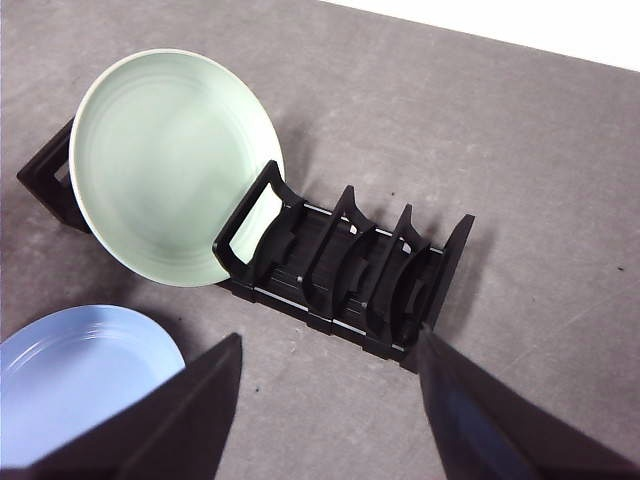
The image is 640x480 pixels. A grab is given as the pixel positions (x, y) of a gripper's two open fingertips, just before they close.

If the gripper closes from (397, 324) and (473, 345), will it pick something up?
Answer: No

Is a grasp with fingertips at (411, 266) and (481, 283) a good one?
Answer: Yes

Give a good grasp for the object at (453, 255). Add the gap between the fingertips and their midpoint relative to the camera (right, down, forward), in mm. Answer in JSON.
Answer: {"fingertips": [[422, 275], [462, 290]], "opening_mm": 34, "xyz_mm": [95, 37, 377]}

